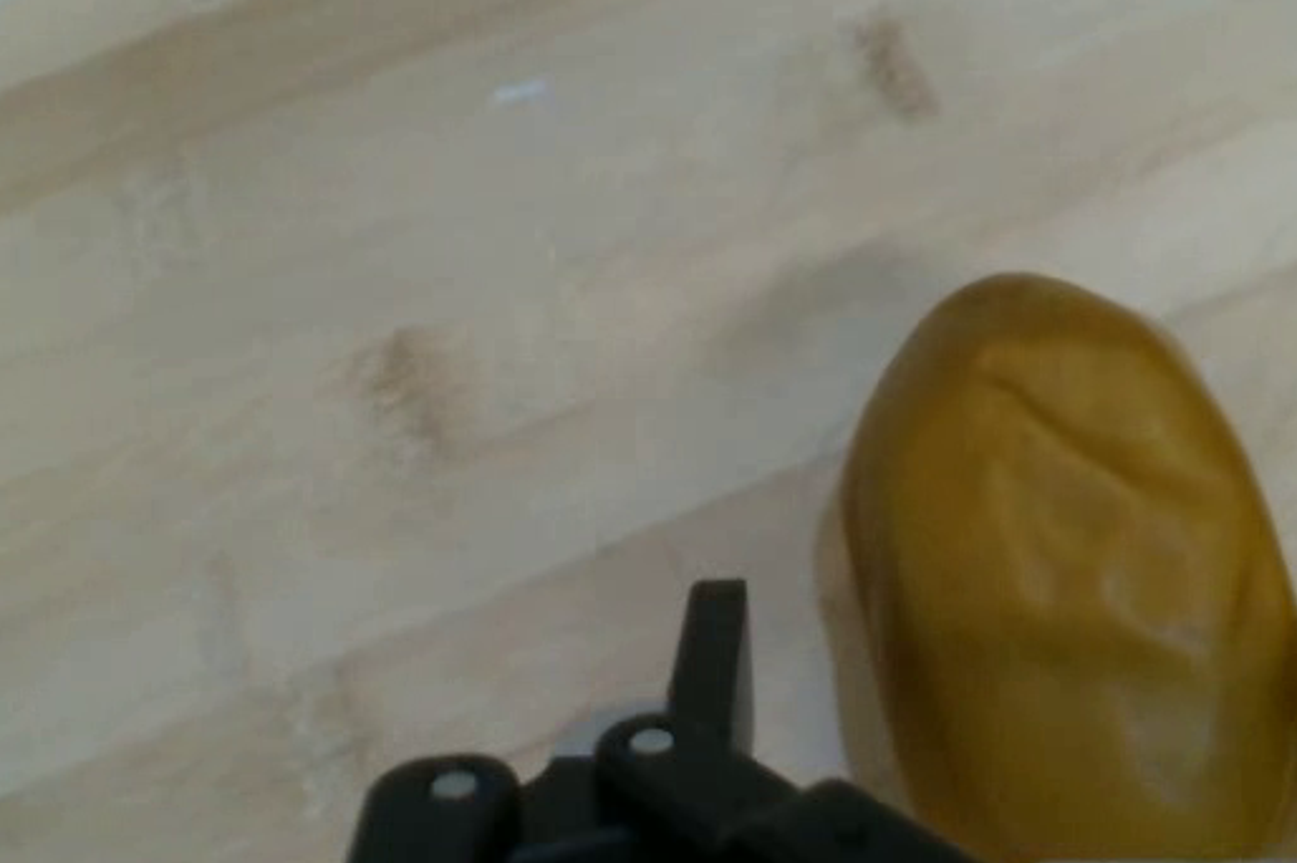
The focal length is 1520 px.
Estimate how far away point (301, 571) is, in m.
0.251
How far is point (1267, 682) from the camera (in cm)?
18.4
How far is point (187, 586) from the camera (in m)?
0.251
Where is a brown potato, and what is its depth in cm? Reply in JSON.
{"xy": [1096, 680], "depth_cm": 18.2}
